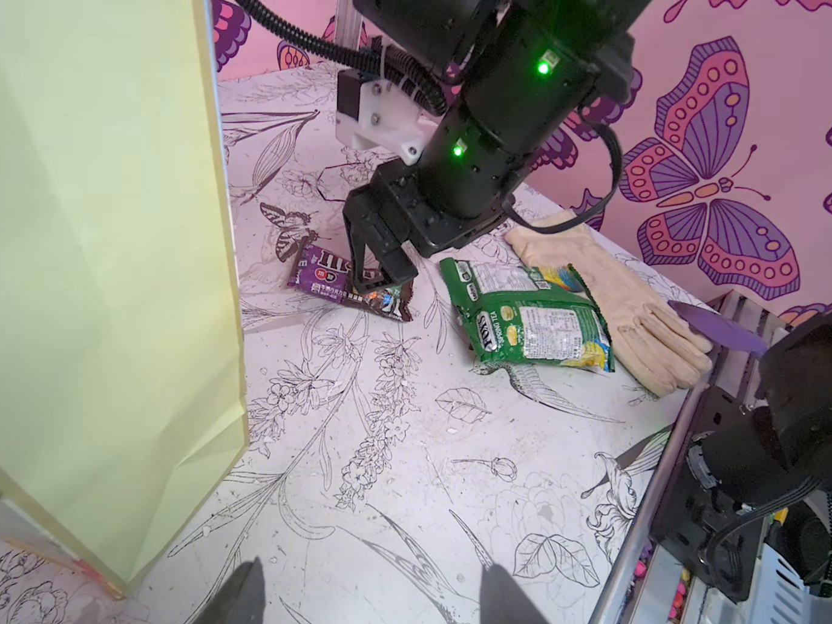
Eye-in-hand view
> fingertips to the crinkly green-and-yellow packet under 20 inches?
Yes.
